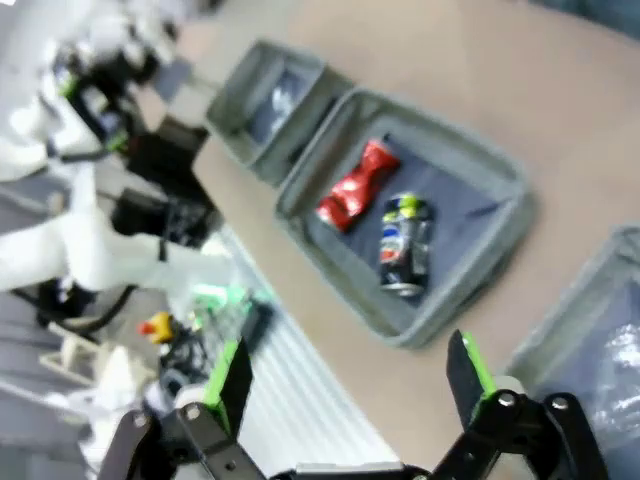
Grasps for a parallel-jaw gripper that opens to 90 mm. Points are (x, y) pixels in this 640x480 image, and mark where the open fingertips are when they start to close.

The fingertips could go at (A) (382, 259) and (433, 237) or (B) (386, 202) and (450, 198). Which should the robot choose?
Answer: A

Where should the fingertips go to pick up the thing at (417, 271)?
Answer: [[379, 238], [439, 259]]

